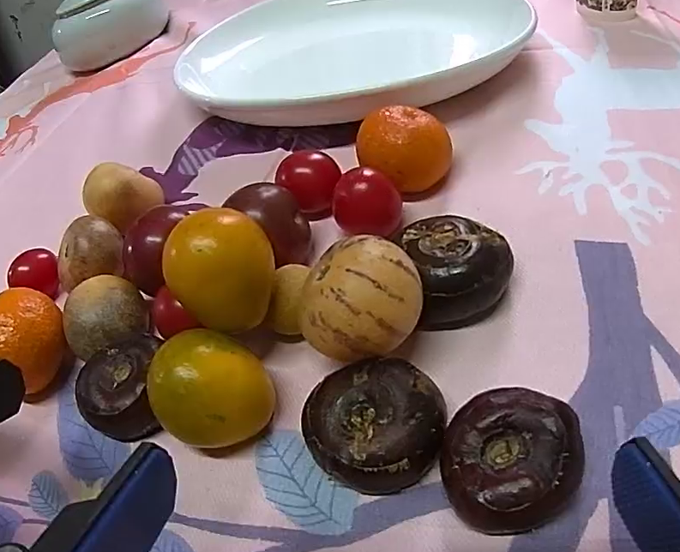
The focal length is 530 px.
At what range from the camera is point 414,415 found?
0.144 metres

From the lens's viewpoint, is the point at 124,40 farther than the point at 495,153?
Yes

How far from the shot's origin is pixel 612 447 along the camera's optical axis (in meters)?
0.140

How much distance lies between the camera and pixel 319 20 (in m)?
0.416

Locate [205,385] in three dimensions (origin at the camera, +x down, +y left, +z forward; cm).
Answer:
(3.2, 4.1, 15.2)

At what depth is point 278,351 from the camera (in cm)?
19.5

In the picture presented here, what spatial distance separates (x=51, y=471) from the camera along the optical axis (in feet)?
0.577

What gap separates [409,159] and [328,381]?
0.370ft

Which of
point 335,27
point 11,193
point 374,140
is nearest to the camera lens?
point 374,140

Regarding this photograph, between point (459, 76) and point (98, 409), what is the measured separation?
0.229 meters

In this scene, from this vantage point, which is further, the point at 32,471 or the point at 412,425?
the point at 32,471

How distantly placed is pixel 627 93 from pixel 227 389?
10.75 inches

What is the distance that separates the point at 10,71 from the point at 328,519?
5.513 feet

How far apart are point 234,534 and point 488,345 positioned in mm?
106

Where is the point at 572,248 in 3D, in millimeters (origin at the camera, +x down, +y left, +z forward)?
(-12, -93, 198)

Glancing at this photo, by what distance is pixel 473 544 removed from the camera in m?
0.131

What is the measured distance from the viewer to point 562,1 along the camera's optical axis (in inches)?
15.10

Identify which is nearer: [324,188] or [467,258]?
[467,258]

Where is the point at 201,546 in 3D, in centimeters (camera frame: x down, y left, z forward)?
(8.4, 4.6, 14.6)

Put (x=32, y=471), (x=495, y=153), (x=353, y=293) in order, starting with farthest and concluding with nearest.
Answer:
(x=495, y=153) > (x=32, y=471) > (x=353, y=293)

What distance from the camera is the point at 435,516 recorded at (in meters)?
0.140

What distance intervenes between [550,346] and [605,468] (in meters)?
0.049

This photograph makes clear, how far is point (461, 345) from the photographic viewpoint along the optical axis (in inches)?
7.09
